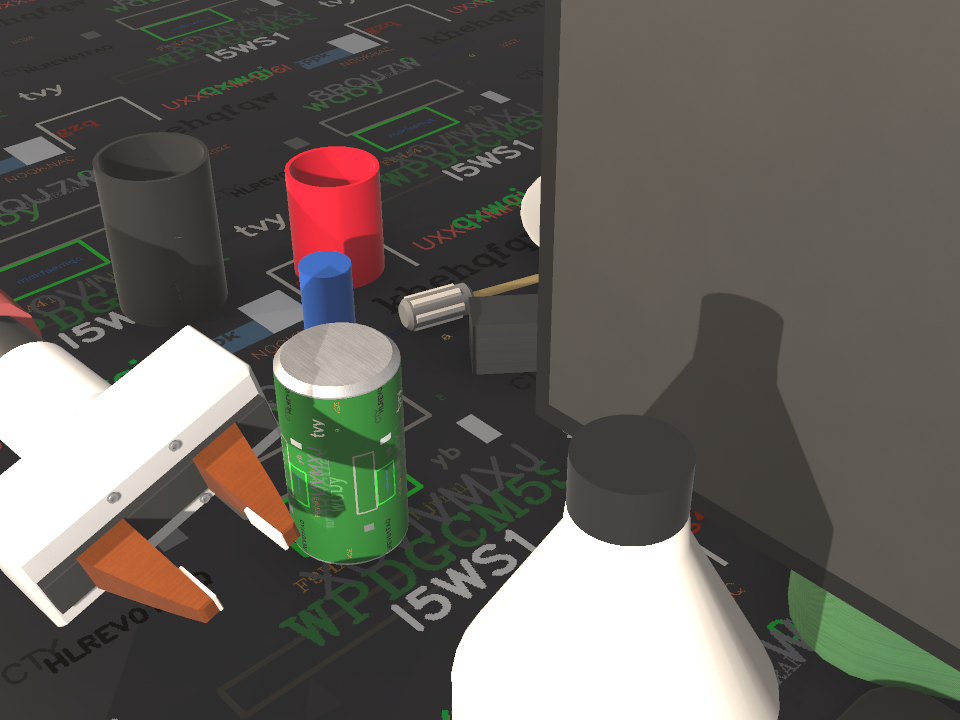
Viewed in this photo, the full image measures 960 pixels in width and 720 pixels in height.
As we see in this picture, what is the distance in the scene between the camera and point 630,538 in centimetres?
30.3

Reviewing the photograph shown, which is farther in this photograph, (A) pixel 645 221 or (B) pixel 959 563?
(A) pixel 645 221

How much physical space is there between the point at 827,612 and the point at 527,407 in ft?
0.837

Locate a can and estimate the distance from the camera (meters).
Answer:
(343, 441), 0.665 meters

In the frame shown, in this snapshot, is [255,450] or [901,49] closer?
[901,49]

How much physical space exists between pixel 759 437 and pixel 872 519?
0.177 feet

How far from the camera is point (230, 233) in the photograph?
3.356ft

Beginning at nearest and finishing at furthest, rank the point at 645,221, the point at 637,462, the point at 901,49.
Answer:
the point at 637,462 → the point at 901,49 → the point at 645,221

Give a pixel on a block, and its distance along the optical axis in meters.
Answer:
(503,333), 0.849 meters

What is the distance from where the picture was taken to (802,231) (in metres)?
0.459

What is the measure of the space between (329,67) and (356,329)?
667 mm

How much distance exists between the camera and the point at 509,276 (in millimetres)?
968

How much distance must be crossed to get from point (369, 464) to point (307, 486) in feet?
0.121

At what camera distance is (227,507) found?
2.491ft

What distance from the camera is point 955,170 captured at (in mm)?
406

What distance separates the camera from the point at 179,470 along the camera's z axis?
56.9 cm

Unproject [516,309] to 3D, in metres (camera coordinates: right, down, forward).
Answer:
(0.024, -0.033, 0.859)

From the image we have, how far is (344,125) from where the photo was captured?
1.184m

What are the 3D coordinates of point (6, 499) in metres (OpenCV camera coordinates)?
(-0.201, 0.059, 0.555)
